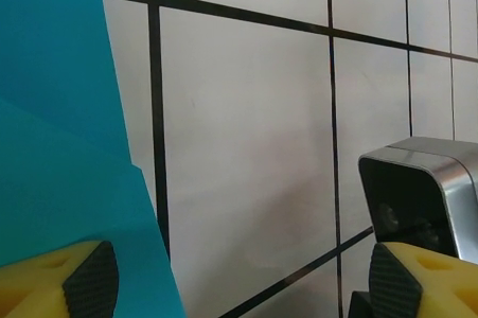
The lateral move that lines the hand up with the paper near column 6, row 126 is 44mm left.
